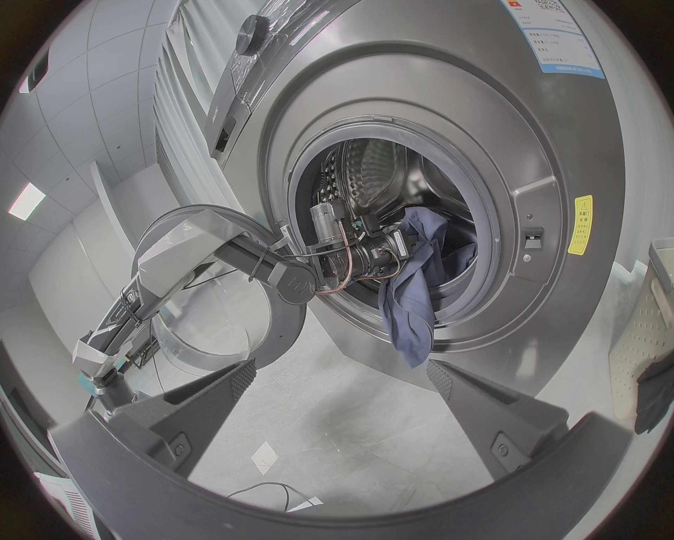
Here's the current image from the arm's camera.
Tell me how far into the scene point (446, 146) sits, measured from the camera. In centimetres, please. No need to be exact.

The depth is 12cm.

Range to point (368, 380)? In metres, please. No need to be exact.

Point (368, 380) sits about 0.54m away.

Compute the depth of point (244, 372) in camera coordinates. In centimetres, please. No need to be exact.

It's roughly 8cm from the lens.

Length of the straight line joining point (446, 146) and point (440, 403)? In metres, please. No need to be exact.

Somewhere around 0.57m.

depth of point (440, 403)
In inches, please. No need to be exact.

It's roughly 15in from the lens.

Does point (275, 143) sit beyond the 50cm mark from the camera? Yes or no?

No.

